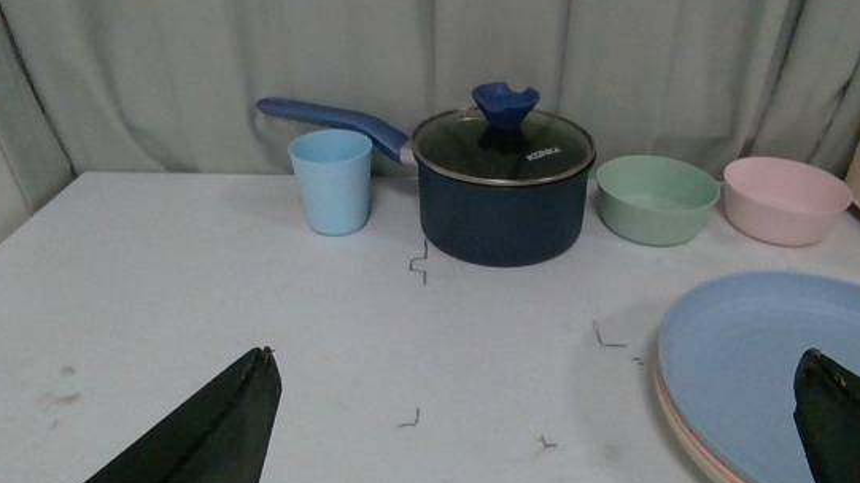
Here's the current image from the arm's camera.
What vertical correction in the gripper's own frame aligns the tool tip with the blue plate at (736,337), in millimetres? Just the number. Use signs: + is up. -243
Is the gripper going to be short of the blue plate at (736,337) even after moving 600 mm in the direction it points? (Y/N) N
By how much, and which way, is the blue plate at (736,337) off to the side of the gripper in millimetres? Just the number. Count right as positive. +195
